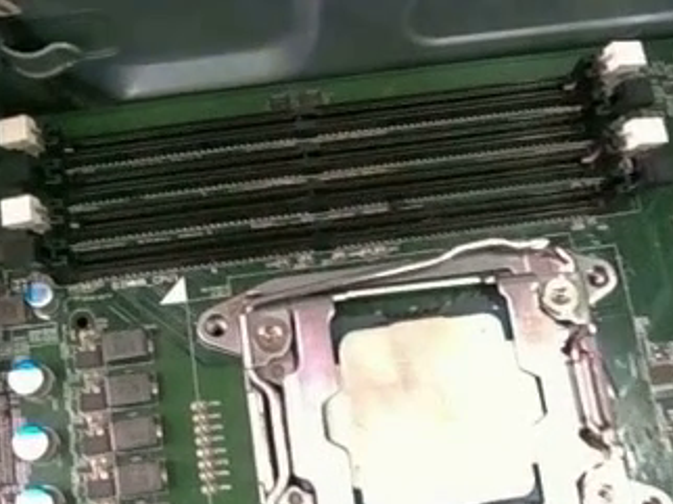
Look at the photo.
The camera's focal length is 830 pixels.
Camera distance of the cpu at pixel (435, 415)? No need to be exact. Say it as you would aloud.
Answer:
seven inches
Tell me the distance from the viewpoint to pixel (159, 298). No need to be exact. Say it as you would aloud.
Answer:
eight inches
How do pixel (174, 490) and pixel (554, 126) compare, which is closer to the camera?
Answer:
pixel (174, 490)
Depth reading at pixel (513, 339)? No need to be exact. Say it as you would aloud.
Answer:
eight inches
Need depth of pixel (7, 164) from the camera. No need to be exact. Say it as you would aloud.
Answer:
seven inches
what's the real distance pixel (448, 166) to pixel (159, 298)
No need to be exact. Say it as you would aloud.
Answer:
three inches
